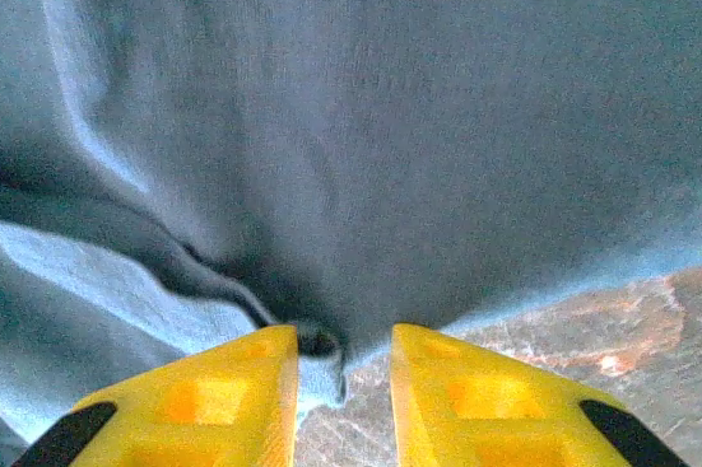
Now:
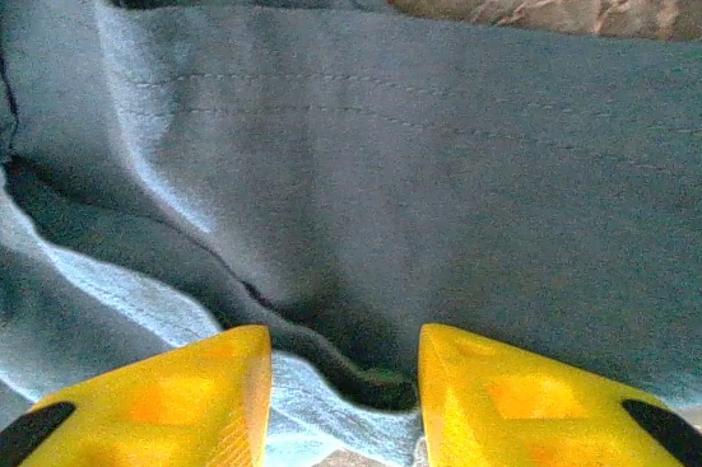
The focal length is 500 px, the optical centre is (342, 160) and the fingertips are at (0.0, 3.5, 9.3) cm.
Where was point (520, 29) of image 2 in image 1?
out of view
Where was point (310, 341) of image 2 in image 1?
[240, 292]
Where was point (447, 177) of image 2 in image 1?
[363, 133]
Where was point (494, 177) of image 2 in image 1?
[404, 132]
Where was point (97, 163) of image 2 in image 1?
[41, 151]
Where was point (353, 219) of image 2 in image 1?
[280, 177]
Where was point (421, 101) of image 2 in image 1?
[336, 62]
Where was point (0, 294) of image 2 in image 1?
out of view
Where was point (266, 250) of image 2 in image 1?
[201, 210]
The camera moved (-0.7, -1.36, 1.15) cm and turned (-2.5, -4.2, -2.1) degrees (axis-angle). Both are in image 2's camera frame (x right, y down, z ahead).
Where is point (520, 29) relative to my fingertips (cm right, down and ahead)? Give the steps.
Same point in image 1: out of view, so can't triangulate
Depth ≈ 8.0 cm
Right of the camera = (x − centre x) × depth ÷ focal length = (520 − 342) × 8.0 ÷ 500 = 2.8 cm
Down from the camera = (y − centre y) × depth ÷ focal length = (29 − 160) × 8.0 ÷ 500 = -2.1 cm
From the fingertips = (right, down, depth) − fingertips = (2.8, -2.1, 8.0) − (0.0, 3.5, 9.3) = (2.8, -5.6, -1.3) cm
If I closed now, would that point be between the fingertips? no
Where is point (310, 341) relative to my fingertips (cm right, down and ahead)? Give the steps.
Same point in image 1: (240, 292)
Lens distortion: small
With the camera's turn undone = (240, 292) rotated by (2.5, 4.2, 2.1) degrees = (274, 264)
Parallax in y = 264 − 341 = -77 px
Pixels from centre = 264 − 160 = 104 px
Depth = (focal length × move down − pixels from centre × move ahead) ÷ parallax = (500 × (-1.36) − 104 × 1.15) ÷ (-77) = (-680 − 119.6) ÷ (-77) = -799.6 ÷ (-77) = 10.4 cm
Right of the camera = (x − centre x) × depth ÷ focal length = (310 − 342) × 10.4 ÷ 500 = -0.7 cm
Down from the camera = (y − centre y) × depth ÷ focal length = (341 − 160) × 10.4 ÷ 500 = 3.8 cm
From the fingertips = (right, down, depth) − fingertips = (-0.7, 3.8, 10.4) − (0.0, 3.5, 9.3) = (-0.7, 0.3, 1.1) cm
If I closed now, would that point be between the fingertips? maybe
